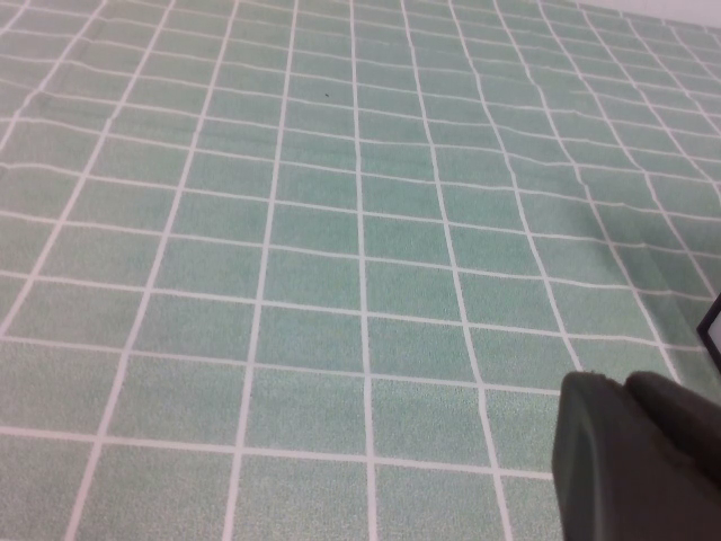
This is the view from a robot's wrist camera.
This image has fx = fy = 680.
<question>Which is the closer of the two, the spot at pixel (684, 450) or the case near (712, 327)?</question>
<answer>The spot at pixel (684, 450) is closer to the camera.</answer>
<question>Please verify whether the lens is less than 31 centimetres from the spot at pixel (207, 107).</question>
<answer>no</answer>
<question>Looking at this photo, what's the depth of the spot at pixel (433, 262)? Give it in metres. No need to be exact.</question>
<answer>About 0.34 metres.</answer>
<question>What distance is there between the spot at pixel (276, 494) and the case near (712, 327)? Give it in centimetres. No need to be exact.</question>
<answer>About 22 centimetres, straight-line.</answer>
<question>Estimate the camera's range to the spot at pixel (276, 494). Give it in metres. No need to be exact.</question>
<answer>Around 0.23 metres.</answer>
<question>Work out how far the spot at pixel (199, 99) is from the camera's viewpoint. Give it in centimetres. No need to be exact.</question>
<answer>Roughly 43 centimetres.</answer>
